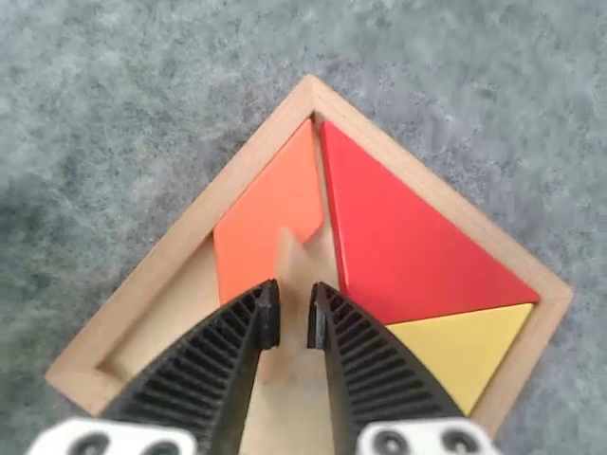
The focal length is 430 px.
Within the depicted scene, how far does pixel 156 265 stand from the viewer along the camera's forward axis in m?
0.13

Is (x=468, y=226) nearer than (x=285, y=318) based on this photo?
No

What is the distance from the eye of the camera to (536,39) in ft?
0.58

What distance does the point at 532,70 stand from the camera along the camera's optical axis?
175 mm

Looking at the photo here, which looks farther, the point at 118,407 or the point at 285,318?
the point at 285,318

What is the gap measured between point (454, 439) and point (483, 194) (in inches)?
4.26

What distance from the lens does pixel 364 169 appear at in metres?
0.15

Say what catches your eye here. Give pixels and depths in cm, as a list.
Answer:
- orange triangle (265, 223): 13.8 cm
- tray (188, 237): 13.6 cm

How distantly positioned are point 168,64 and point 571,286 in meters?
0.17

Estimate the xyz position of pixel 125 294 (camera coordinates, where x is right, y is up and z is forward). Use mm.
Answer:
(-52, -22, 130)

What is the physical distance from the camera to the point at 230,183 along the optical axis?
0.14 m

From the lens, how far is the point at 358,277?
0.14 metres

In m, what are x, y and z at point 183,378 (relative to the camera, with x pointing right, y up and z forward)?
(-0.024, -0.032, 0.089)

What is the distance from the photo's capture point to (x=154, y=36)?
15.0 centimetres

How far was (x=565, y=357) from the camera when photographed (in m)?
0.16

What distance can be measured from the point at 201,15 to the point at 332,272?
0.335 feet

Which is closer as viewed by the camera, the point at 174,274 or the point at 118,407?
the point at 118,407

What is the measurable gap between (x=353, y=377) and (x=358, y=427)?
1.3cm
